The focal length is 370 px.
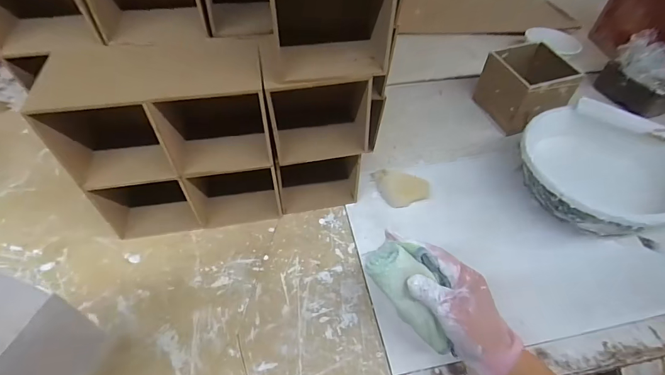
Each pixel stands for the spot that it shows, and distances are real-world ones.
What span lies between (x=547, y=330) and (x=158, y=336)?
1.902 feet

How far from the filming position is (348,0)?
0.389m

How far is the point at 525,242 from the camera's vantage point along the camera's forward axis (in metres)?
0.589

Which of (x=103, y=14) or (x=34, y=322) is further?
(x=103, y=14)

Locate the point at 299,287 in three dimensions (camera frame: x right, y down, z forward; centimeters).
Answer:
(-4.2, 12.7, 46.9)

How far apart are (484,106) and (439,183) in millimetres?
202

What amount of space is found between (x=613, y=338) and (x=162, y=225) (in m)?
0.616

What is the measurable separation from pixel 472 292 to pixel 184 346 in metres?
0.321

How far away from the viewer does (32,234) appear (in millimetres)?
522

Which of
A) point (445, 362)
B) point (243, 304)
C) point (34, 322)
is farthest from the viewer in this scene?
point (243, 304)

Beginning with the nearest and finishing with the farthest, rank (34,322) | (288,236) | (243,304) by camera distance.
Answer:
(34,322) → (243,304) → (288,236)

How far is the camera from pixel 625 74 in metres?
0.675

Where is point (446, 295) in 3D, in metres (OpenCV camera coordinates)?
(0.107, 0.102, 0.347)

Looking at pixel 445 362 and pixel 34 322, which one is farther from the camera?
pixel 445 362

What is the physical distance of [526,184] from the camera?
54.7 centimetres

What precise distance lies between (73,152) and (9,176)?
0.893 ft

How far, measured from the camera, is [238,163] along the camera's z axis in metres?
0.465

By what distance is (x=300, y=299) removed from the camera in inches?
18.10

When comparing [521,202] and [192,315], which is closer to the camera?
[192,315]

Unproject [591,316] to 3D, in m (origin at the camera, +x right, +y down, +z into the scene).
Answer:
(0.390, 0.195, 0.555)

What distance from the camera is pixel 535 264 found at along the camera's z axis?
60.1 cm

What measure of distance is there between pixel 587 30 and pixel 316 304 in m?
0.923

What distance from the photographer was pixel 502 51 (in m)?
0.645
